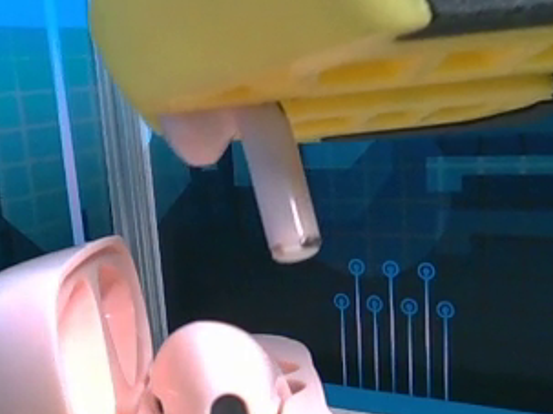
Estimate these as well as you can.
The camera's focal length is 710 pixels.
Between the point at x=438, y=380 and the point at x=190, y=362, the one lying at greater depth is the point at x=438, y=380.
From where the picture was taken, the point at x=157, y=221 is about 85 centimetres away.
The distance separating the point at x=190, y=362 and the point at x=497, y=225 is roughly 65 centimetres.
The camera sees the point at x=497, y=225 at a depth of 68 centimetres.
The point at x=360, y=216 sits 74 centimetres from the camera.
